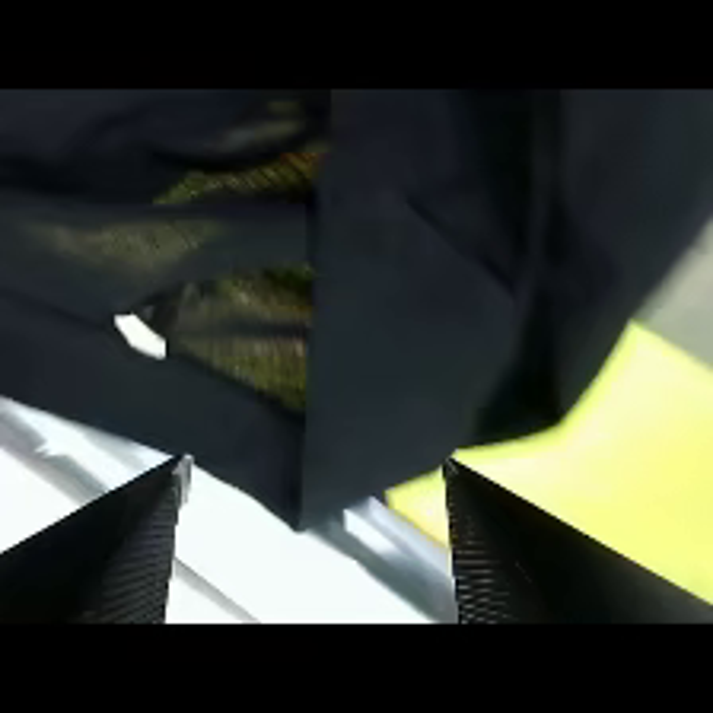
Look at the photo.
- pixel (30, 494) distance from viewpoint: 28.7 cm
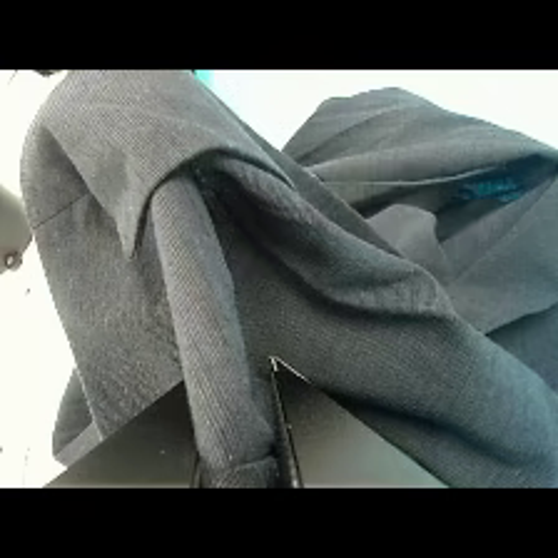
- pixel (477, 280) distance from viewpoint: 29.1 cm
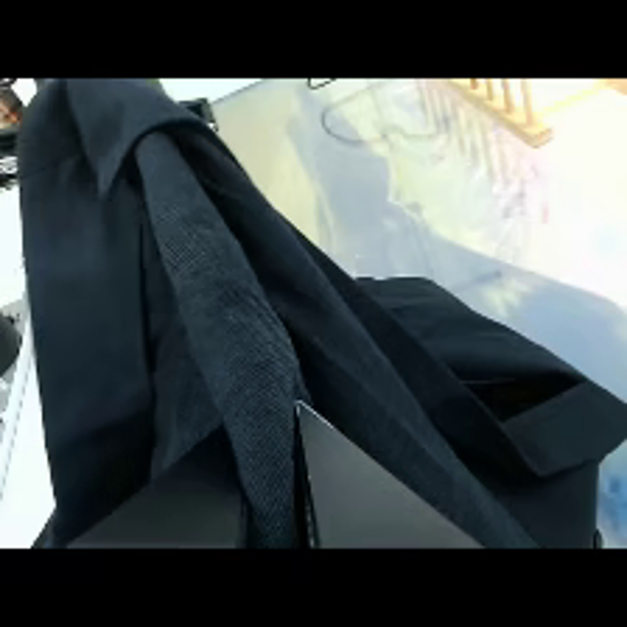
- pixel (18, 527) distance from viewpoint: 49.7 cm
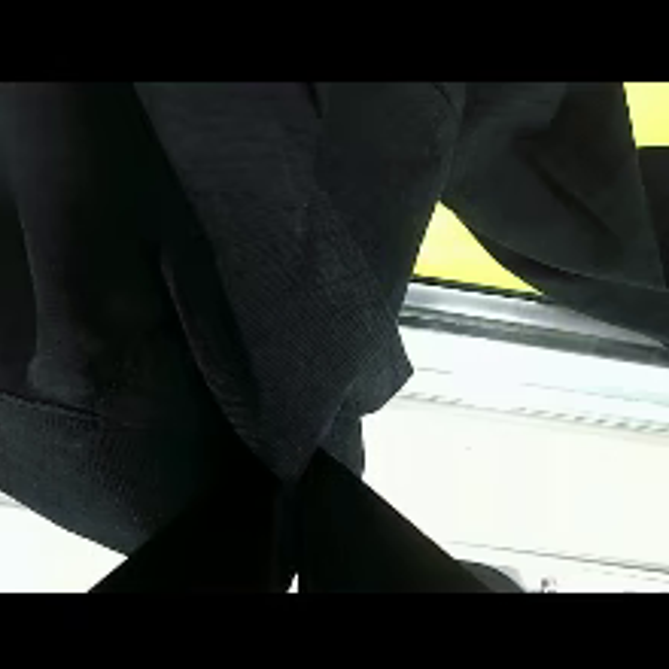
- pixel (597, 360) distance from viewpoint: 36.1 cm
